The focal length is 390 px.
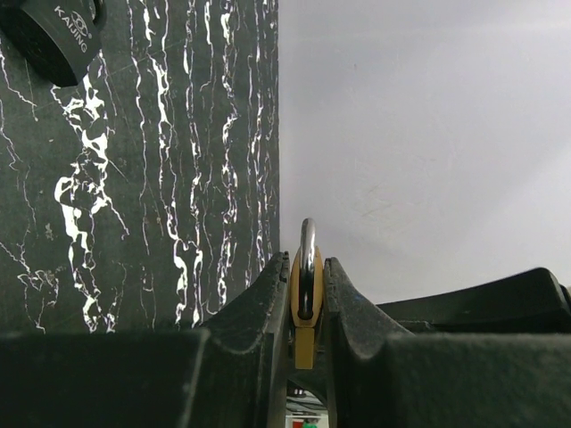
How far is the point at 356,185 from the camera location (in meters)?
0.792

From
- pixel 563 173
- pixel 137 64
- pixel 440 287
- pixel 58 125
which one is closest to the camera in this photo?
pixel 58 125

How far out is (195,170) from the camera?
49.4 cm

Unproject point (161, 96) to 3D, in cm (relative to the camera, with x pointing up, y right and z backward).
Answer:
(12.5, -13.1, -42.1)

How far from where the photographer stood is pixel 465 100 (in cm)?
69.7

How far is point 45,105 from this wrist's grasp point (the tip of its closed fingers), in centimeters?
25.0

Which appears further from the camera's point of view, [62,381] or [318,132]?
[318,132]

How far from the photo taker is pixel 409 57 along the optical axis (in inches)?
28.44

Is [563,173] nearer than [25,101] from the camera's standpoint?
No

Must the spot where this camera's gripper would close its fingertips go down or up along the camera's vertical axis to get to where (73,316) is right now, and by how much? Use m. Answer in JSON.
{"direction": "down", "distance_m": 0.064}

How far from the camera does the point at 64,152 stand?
308mm

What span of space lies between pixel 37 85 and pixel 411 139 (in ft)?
2.050

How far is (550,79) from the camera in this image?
641mm

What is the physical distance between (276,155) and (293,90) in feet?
0.472

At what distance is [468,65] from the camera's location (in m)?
0.687

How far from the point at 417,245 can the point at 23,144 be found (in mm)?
679

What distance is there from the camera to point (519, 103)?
664 mm

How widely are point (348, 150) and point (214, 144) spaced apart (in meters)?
0.338

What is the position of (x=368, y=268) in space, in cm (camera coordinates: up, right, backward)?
(-11.7, 17.8, -81.6)

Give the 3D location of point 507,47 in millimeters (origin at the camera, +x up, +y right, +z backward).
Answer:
(298, 397, -661)

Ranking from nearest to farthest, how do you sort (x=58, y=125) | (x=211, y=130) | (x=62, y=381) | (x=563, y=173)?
1. (x=62, y=381)
2. (x=58, y=125)
3. (x=211, y=130)
4. (x=563, y=173)

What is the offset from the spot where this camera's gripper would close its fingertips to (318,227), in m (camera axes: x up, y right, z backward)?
(-0.011, 0.066, -0.686)

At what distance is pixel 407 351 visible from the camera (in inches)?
1.25

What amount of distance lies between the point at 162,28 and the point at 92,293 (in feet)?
0.913

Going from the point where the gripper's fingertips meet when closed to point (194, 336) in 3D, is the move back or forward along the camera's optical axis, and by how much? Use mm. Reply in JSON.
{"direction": "back", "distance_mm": 115}

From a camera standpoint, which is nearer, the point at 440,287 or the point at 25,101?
the point at 25,101

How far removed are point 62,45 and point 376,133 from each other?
1.961 ft
